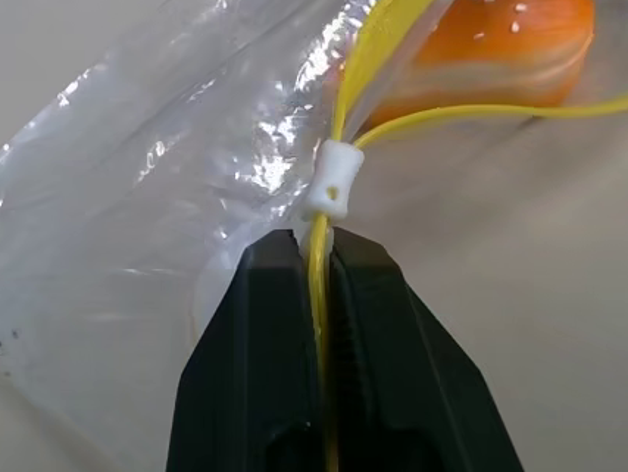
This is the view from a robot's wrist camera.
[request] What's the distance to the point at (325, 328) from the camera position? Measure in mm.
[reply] 80
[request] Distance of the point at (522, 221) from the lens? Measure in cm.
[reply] 14.2
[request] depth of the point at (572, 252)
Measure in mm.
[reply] 134
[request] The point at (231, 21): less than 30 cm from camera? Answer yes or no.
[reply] yes
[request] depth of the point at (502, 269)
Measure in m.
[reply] 0.136
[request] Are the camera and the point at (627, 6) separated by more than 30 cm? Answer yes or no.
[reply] no
